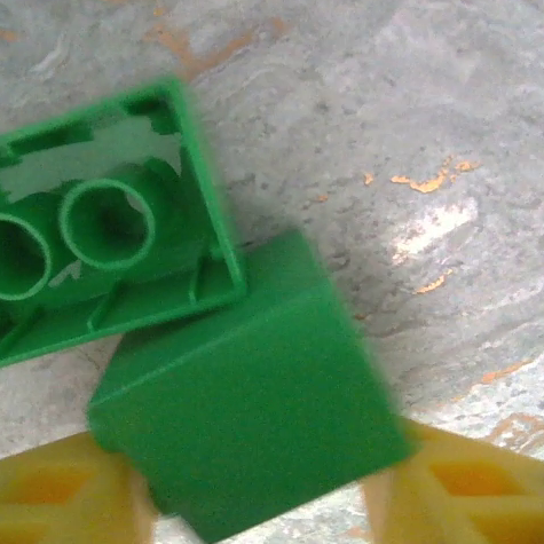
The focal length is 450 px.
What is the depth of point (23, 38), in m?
0.074
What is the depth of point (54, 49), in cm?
7.5
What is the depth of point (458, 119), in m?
0.080
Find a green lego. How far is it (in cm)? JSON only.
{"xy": [249, 409], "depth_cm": 6.3}
